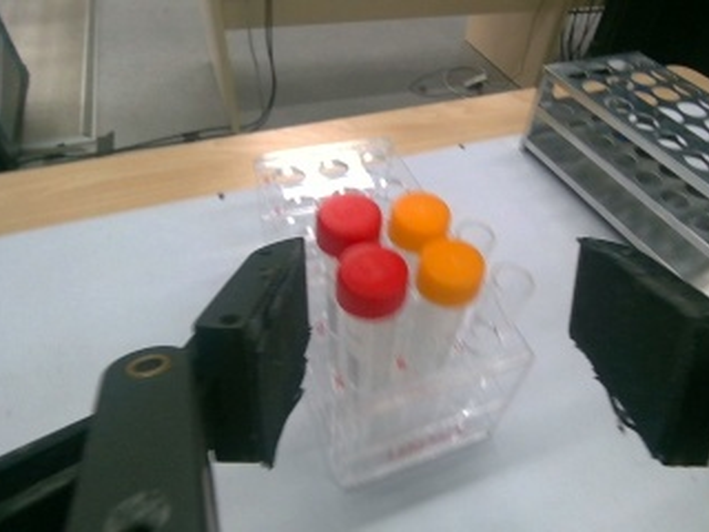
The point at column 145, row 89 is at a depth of 183 cm.
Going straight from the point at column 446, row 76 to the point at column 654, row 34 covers 90 cm.
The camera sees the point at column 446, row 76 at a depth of 199 cm.
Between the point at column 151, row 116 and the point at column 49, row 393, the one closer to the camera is the point at column 49, row 393.
